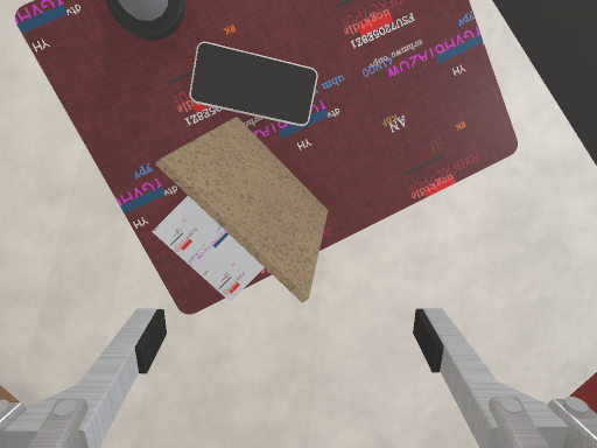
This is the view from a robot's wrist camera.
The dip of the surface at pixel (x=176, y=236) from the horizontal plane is 0°.
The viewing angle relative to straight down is 11°.
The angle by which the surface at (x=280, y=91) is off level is 0°.
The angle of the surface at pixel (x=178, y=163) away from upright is 24°.
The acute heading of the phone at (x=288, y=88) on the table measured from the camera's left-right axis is 11°.
